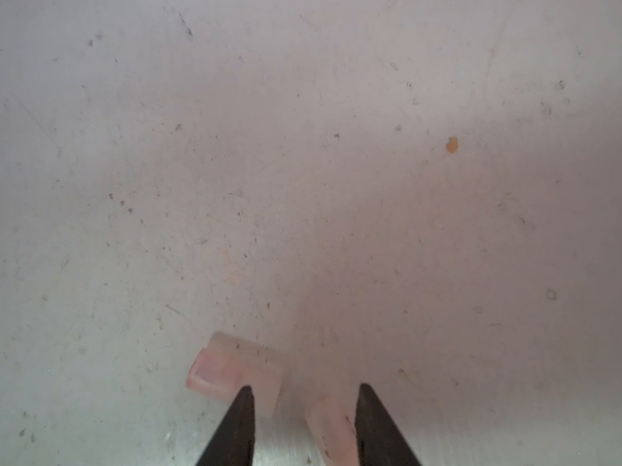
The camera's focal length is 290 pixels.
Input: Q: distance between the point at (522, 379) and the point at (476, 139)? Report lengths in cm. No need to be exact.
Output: approximately 11 cm
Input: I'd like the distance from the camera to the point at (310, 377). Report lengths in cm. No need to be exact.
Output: approximately 13 cm
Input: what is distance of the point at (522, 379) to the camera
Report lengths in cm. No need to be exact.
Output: approximately 13 cm
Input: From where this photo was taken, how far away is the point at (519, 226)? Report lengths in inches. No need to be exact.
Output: approximately 6 in
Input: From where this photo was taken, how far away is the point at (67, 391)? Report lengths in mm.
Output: approximately 125 mm
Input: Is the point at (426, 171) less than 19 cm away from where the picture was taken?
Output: yes
